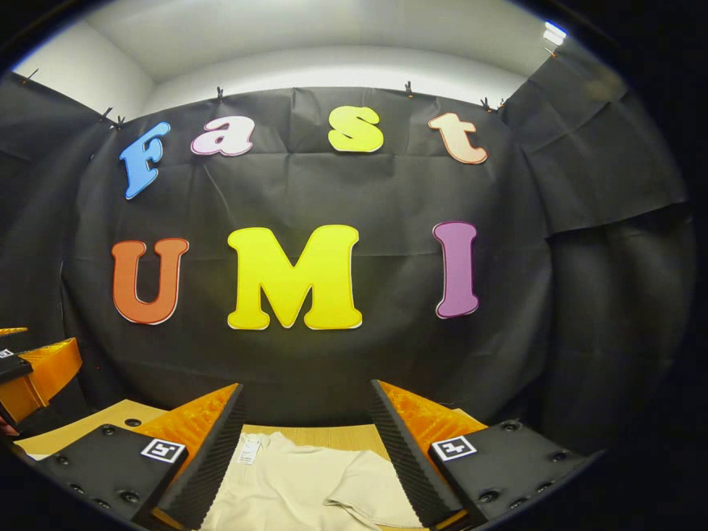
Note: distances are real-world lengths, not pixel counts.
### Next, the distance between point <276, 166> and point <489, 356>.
I get 95.2 centimeters.

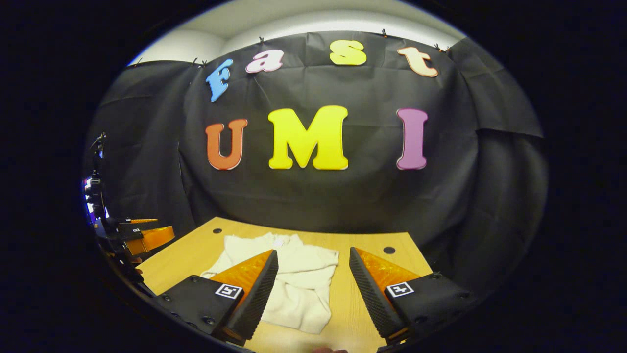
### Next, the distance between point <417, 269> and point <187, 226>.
I get 130.7 centimeters.

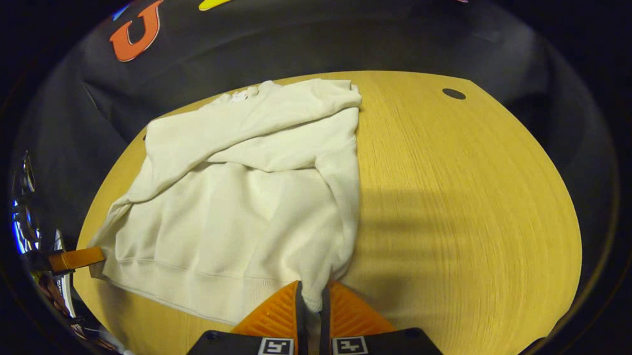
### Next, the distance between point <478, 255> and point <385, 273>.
I get 10.1 centimeters.

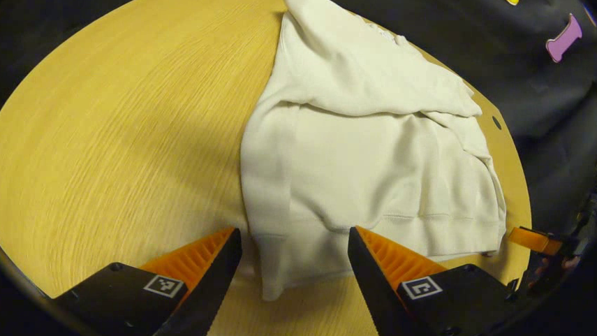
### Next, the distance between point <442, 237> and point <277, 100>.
I get 39.5 centimeters.

